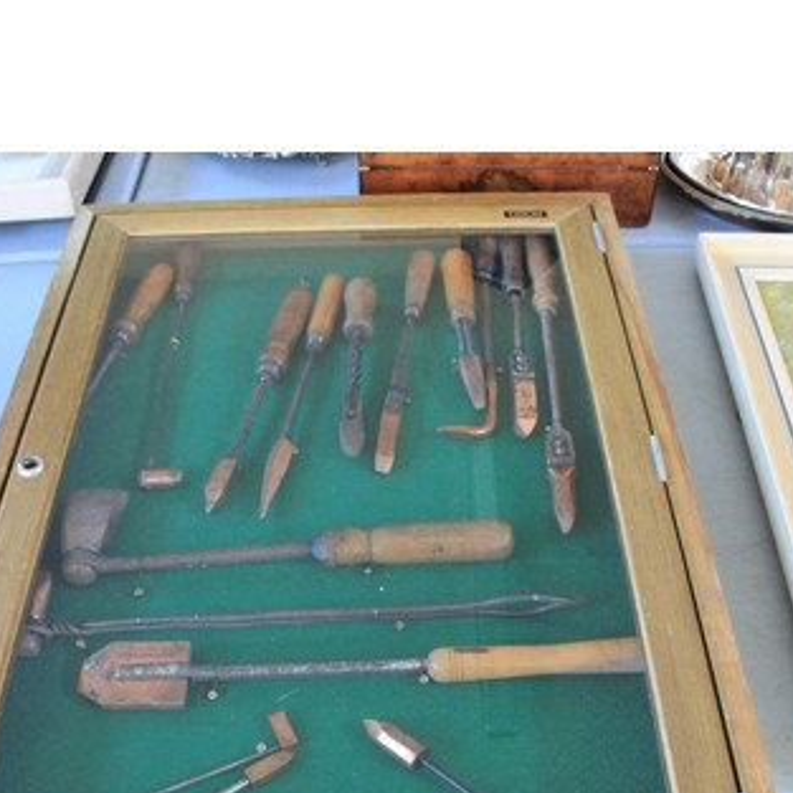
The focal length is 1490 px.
**Question:** how long is the metal shaft of tool at pixel (317, 614) actually, not in the image
Give it in m. Tell me briefly.
**Answer:** Roughly 0.45 m.

**Question:** Depth reading at the silver tray at pixel (768, 214) in m? Tell me briefly.
**Answer:** Looks like 1.62 m.

**Question:** how far is it the silver tray at pixel (768, 214) to the chisel-like tool at pixel (553, 386)
Give it in m. Tell me briefly.
**Answer:** About 0.43 m, straight-line.

